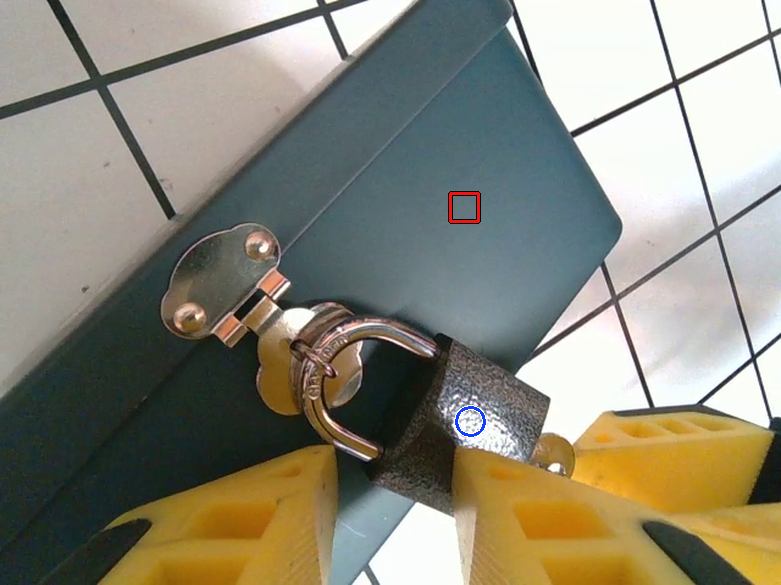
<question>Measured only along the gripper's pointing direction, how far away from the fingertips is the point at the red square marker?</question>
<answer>around 1.3 inches</answer>
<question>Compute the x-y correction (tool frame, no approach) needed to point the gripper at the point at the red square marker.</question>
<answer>0.6 inches to the right and 1.7 inches up</answer>
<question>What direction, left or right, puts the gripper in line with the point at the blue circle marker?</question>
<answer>right</answer>
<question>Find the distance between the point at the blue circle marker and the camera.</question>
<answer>around 3.7 inches</answer>
